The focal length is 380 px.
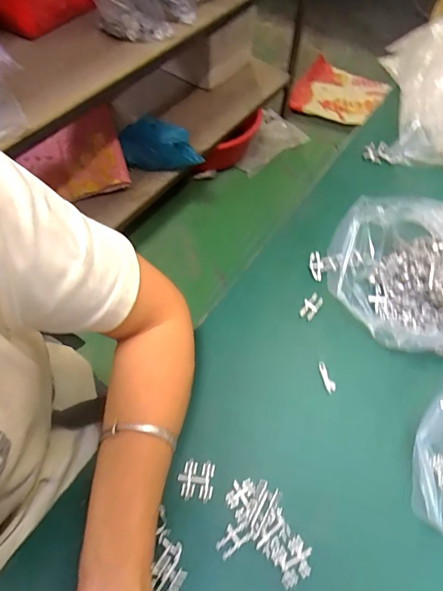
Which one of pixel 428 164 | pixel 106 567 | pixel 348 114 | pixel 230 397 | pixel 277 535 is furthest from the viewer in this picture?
pixel 348 114

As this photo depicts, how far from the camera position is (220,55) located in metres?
1.370

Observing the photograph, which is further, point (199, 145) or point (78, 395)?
point (199, 145)

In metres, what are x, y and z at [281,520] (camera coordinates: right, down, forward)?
(0.050, 0.186, 0.316)

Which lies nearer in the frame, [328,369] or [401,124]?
[328,369]

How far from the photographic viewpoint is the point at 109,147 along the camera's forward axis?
1154 mm

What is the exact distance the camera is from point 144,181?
1.217 metres

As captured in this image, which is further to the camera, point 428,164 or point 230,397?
point 428,164

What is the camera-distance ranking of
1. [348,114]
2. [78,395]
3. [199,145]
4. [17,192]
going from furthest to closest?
[348,114]
[199,145]
[78,395]
[17,192]

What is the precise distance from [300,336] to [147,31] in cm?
87.8

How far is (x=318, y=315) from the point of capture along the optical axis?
0.413m

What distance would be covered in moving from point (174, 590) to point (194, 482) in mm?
74

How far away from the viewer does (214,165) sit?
4.732 feet

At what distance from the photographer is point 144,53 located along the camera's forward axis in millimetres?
889

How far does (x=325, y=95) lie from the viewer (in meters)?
1.793

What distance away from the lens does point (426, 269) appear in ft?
1.295

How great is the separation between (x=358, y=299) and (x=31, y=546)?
362mm

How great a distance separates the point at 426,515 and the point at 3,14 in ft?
3.795

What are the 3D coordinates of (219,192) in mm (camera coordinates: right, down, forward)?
(-8, -395, 1463)

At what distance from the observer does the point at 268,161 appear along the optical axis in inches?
63.16

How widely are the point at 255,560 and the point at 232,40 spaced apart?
156.3 cm

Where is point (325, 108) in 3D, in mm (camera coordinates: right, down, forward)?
(469, -845, 1725)

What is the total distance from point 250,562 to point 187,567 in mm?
49
